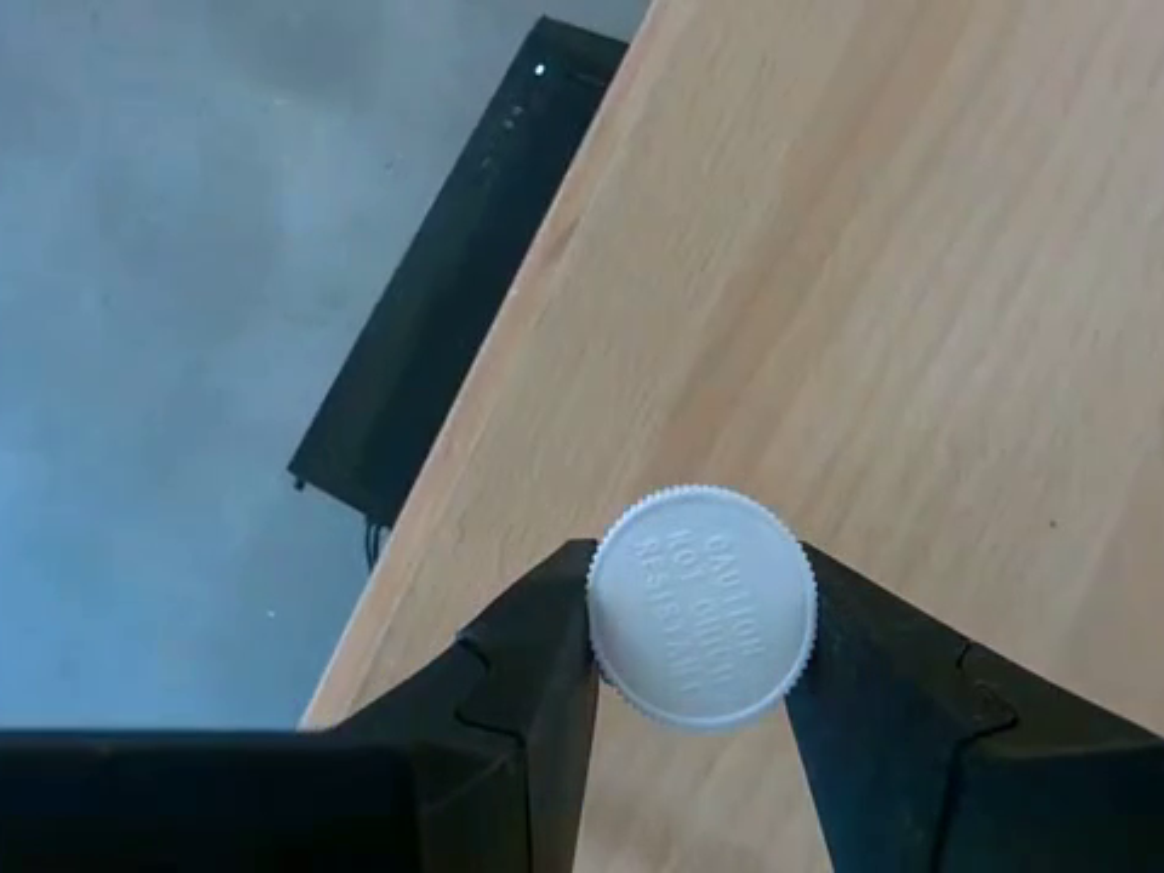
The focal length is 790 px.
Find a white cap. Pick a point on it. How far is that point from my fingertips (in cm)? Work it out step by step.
Where the fingertips would meet: pixel (701, 580), depth ≈ 11.0 cm
White cap: pixel (702, 592), depth ≈ 8.7 cm
Forward = object depth − fingertip depth = 8.7 − 11.0 = -2.3 cm
Right of the fingertips ≈ -0.2 cm
Down from the fingertips ≈ -0.2 cm
Distance = √(forward² + right² + down²) = √((-2.3)² + (-0.2)² + (-0.2)²) = 2.3 cm
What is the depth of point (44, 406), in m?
1.007
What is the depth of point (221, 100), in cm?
100.5
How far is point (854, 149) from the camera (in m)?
0.147
